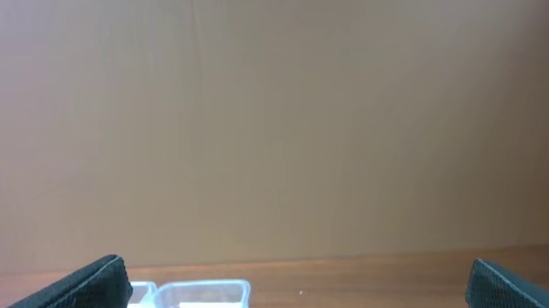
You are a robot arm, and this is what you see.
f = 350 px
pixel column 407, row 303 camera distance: 52.8 cm
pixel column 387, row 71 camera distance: 57.1 cm
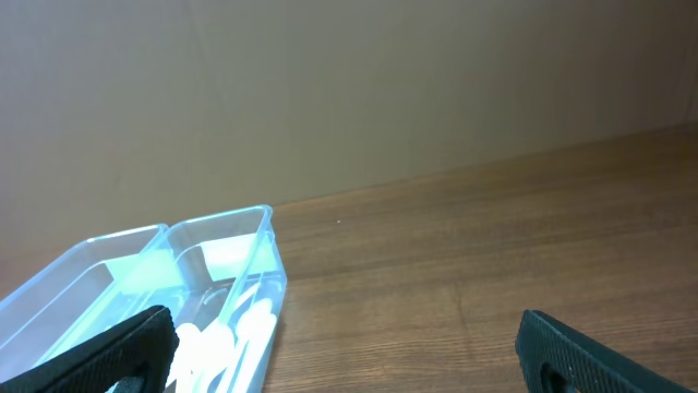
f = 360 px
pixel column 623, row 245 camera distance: 36.1 cm
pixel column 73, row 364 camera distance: 6.2 cm
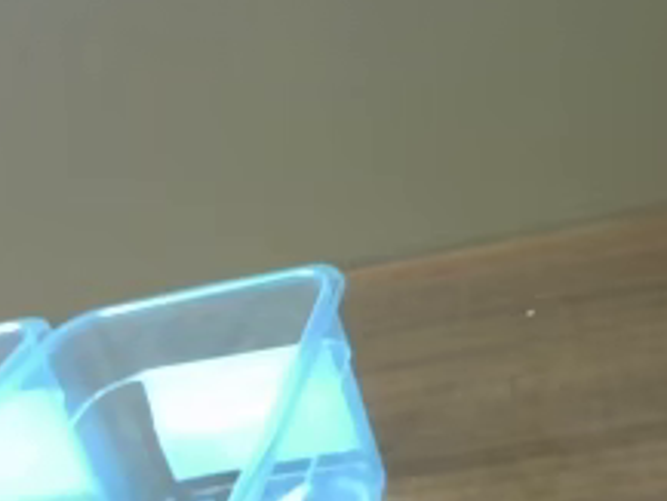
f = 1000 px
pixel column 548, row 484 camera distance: 40.0 cm
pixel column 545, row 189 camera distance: 61.4 cm
